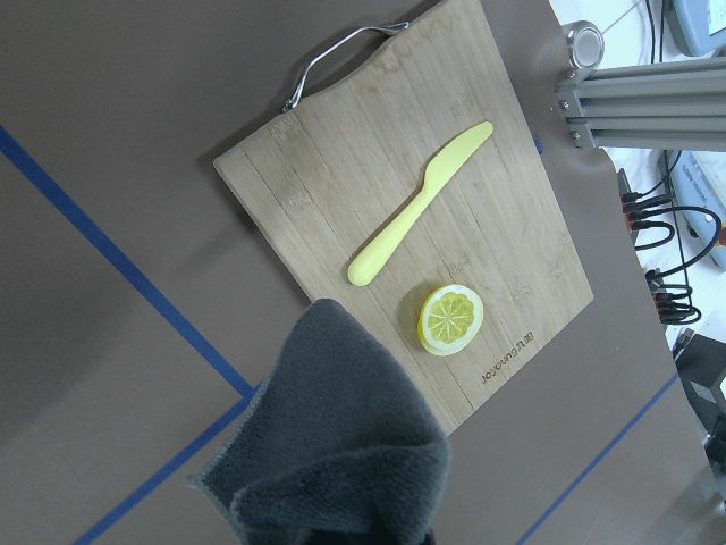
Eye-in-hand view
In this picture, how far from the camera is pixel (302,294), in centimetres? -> 41.3
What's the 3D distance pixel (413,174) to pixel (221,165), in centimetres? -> 14.9
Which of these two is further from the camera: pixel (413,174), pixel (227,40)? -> pixel (413,174)
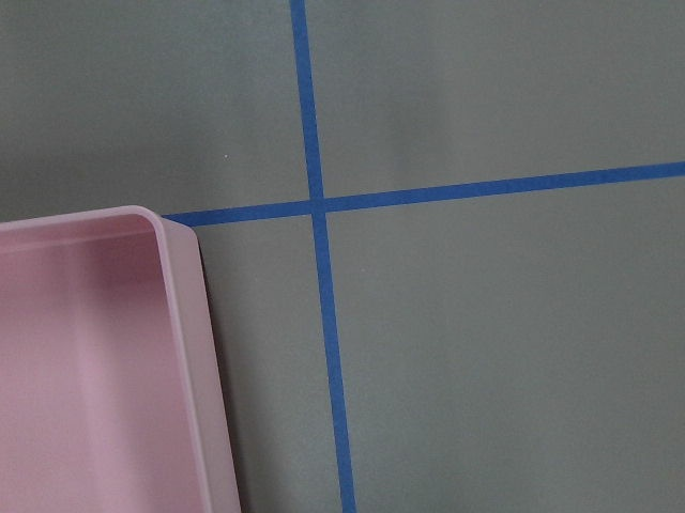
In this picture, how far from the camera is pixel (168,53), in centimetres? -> 34.1
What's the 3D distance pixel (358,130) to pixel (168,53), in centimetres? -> 14.1
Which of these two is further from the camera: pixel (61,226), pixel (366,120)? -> pixel (366,120)
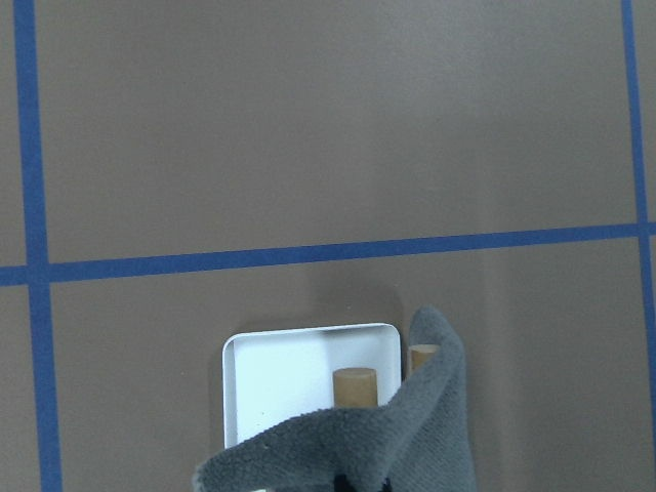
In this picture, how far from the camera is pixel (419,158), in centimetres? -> 30.5
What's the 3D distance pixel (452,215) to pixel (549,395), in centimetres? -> 14.2
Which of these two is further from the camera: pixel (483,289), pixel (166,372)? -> pixel (483,289)
